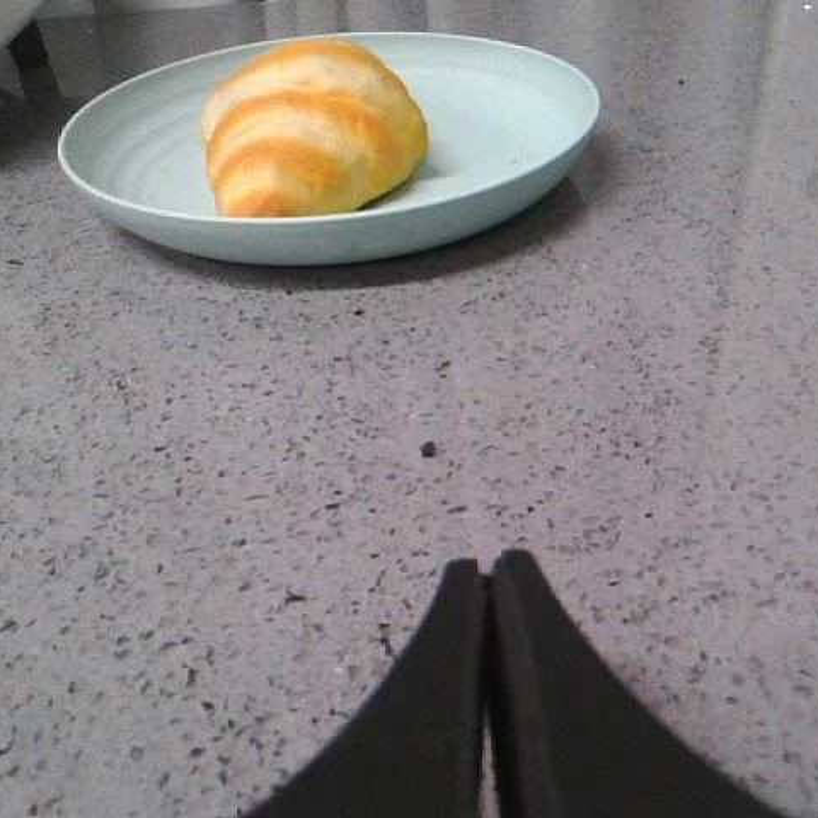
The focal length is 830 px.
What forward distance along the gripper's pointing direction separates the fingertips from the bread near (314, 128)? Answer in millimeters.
The bread near (314, 128) is 201 millimeters ahead.

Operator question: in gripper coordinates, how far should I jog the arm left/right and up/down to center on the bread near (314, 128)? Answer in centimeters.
It's 5.9 centimeters left and 5.4 centimeters up in the gripper's frame.

